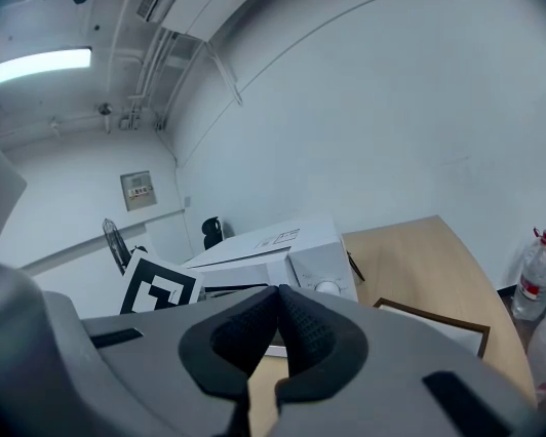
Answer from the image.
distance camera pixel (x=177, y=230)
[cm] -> 246.3 centimeters
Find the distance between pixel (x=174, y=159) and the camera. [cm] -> 246.2 centimeters
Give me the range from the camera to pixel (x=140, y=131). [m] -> 2.057 meters
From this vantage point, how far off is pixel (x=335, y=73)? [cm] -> 73.3 centimeters
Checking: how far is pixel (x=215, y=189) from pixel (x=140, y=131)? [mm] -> 2029 millimeters
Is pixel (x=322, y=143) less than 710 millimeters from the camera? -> no
